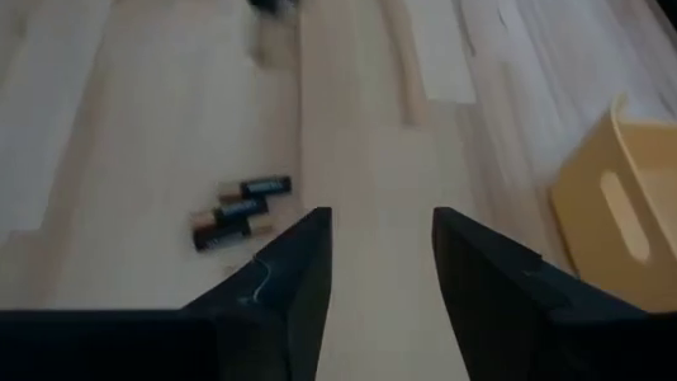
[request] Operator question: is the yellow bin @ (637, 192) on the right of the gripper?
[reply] yes
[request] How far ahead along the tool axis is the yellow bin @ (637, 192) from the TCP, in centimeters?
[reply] roughly 9 cm
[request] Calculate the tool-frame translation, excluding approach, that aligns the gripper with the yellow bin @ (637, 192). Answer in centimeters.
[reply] right by 14 cm, down by 3 cm
